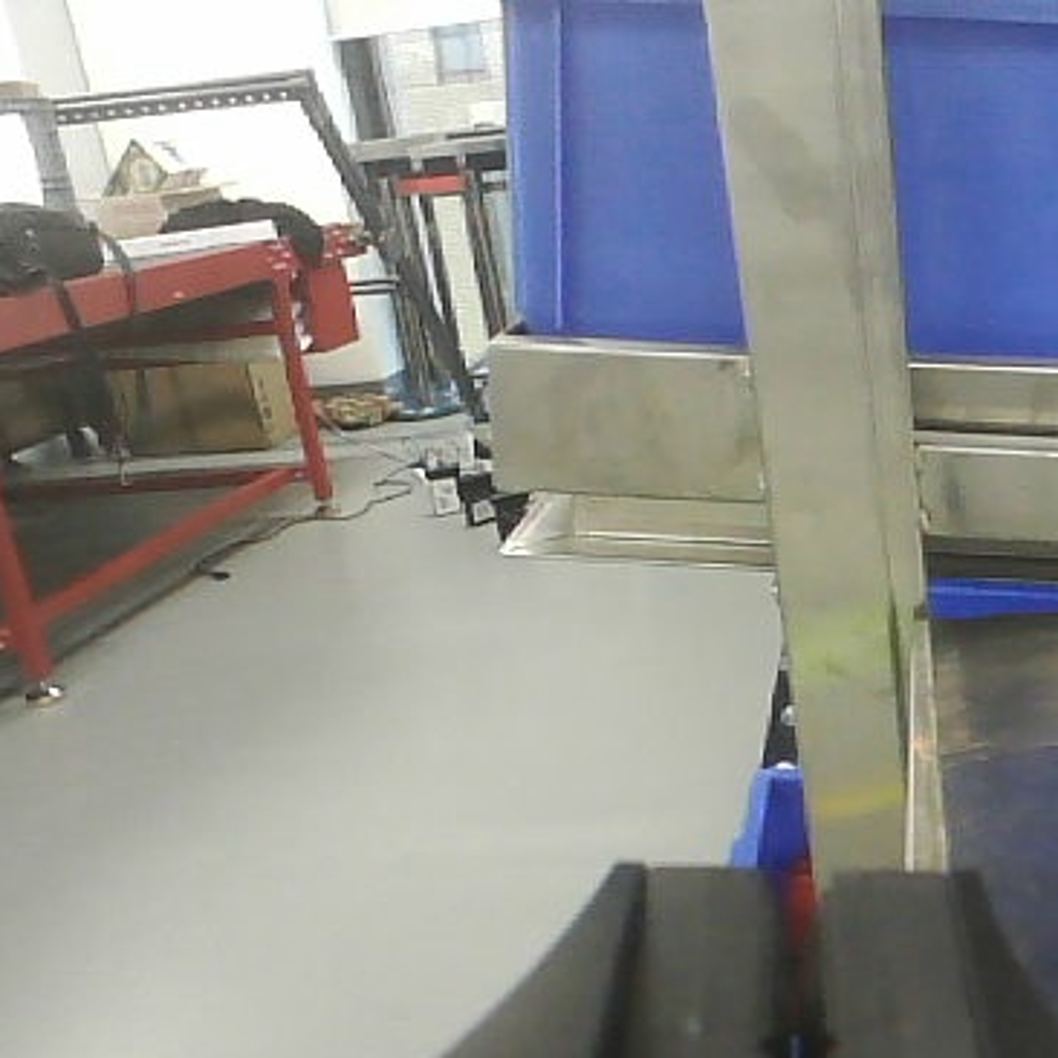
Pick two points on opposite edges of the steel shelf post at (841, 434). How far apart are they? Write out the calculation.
Real span ≈ 6.1 cm
Edges: (765, 444), (911, 425)
Span in pixels = √((911 − 765)² + (444 − 425)²) = 147 px
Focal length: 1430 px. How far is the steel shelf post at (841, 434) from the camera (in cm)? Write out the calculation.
Depth = focal length × real span ÷ span in pixels = 1430 × 6.1 ÷ 147 = 59.3 cm
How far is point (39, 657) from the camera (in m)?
2.759
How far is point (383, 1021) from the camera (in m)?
1.620
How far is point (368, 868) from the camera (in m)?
1.959
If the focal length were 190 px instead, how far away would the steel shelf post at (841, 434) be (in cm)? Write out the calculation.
Depth = focal length × real span ÷ span in pixels = 190 × 6.1 ÷ 147 = 7.9 cm
